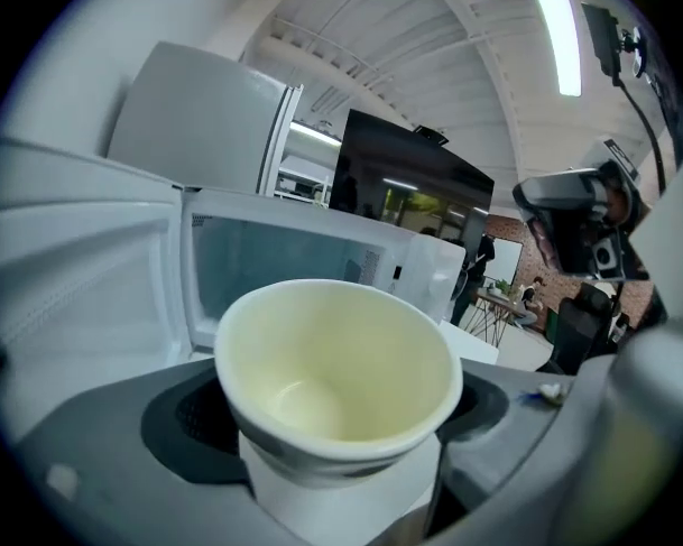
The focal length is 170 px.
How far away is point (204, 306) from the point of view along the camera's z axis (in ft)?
0.796

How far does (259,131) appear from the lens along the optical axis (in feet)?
1.417

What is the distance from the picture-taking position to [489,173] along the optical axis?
7.669 ft

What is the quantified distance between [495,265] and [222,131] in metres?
4.151

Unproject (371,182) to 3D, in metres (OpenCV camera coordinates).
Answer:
(0.165, -0.507, 0.863)

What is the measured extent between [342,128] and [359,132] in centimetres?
264.7

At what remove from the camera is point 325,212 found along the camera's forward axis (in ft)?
0.682

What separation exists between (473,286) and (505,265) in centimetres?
162.7

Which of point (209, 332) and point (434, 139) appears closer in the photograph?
point (209, 332)

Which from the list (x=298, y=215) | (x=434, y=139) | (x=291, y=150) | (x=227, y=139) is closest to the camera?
(x=298, y=215)

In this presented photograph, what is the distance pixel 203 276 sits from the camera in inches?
9.22

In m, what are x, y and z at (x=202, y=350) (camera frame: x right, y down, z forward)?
(-0.229, 0.127, 0.222)

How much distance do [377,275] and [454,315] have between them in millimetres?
2485

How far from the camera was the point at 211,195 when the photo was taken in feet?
0.556

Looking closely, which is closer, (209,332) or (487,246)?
(209,332)

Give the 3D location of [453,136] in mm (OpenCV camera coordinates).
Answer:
(1740, -2158, 1886)

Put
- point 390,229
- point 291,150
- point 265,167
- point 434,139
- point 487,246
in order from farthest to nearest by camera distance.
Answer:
point 291,150 → point 487,246 → point 434,139 → point 265,167 → point 390,229

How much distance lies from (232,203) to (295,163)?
173.20 inches

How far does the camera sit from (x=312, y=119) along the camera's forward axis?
95.13 inches

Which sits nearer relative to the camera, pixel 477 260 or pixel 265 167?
pixel 265 167

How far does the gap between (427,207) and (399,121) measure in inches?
81.31

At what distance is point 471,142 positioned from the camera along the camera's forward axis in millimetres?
1830

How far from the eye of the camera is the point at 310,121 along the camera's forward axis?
250.9 centimetres
